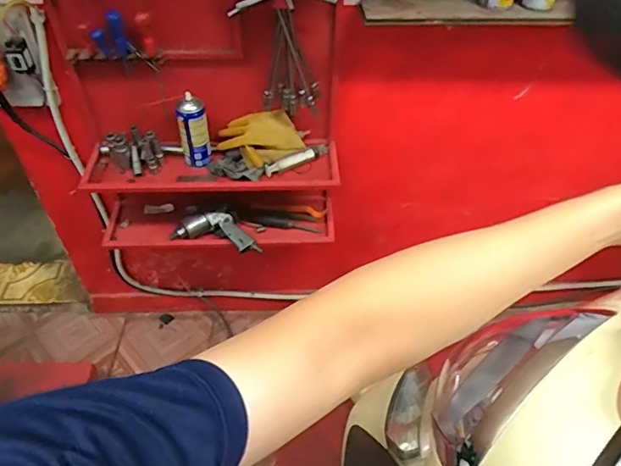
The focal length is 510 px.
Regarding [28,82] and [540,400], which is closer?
[540,400]

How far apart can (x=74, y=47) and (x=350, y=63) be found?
2.403ft

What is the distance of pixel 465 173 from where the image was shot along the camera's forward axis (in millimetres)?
1553

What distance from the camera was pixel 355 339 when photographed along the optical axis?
36.3 centimetres

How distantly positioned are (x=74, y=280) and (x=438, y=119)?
5.053 feet

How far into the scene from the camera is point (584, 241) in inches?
15.32

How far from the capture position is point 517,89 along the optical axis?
1.314 metres

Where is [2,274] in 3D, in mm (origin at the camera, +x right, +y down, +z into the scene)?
(-1334, 178, 2215)

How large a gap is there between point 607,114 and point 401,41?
1.817ft

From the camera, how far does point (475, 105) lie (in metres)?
1.388

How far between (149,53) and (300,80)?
0.380 m

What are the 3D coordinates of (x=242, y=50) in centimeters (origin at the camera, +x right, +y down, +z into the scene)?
(-16.0, -43.0, 120.2)

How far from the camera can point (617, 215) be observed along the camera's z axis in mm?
379

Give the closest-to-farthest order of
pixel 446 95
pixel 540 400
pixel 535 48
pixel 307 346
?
pixel 307 346, pixel 540 400, pixel 535 48, pixel 446 95

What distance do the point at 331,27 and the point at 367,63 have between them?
0.591 feet

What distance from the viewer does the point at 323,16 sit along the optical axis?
109.1 centimetres

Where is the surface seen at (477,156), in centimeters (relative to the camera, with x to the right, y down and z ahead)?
(49.0, -22.5, 150.0)

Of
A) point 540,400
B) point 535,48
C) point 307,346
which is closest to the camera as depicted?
point 307,346

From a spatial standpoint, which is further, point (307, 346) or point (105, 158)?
point (105, 158)

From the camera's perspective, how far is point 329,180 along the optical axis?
122.0 cm

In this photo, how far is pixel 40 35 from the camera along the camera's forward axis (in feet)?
4.737

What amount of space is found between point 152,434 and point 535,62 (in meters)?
1.282

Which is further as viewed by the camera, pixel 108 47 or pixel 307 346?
pixel 108 47
